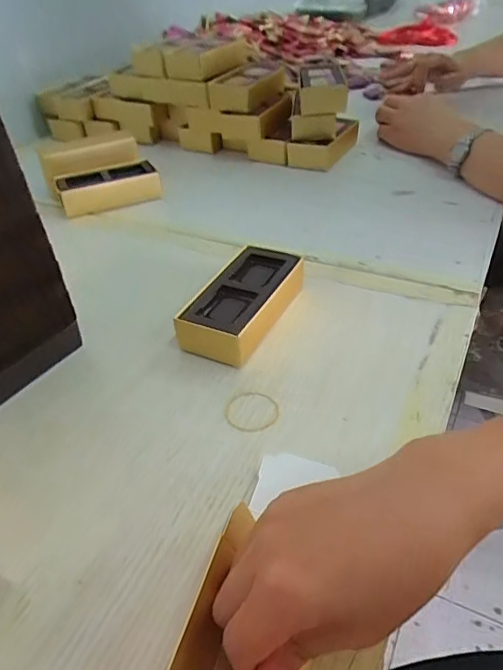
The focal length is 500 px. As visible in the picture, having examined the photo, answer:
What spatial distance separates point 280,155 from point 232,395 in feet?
1.332

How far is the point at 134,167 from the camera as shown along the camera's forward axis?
0.607 metres

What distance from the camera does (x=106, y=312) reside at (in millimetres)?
424

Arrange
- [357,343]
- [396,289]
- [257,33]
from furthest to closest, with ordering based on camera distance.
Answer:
1. [257,33]
2. [396,289]
3. [357,343]

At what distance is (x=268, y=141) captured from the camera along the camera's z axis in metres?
0.636

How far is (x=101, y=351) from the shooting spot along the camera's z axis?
1.275 feet

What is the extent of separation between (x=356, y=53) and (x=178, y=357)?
1.037 metres

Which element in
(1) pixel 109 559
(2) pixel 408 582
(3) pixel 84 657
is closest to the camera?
(2) pixel 408 582

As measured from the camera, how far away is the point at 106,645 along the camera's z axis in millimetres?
232

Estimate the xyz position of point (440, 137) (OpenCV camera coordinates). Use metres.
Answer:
(0.232, -0.242, 0.611)

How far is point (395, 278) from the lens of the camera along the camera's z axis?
1.435 ft

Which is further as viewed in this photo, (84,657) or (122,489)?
(122,489)

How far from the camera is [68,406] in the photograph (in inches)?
13.43

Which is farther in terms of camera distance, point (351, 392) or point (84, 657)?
point (351, 392)

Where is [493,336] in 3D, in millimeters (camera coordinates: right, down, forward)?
(326, 2, 672)

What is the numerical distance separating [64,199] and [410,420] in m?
0.441

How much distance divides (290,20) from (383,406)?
121.5 centimetres

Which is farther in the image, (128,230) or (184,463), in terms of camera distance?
(128,230)

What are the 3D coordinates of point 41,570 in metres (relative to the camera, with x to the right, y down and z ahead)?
(-0.107, 0.120, 0.254)

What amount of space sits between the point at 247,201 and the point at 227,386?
1.212 ft

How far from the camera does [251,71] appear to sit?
64.4 centimetres

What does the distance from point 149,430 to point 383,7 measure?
6.214ft

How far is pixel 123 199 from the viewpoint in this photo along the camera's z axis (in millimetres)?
578
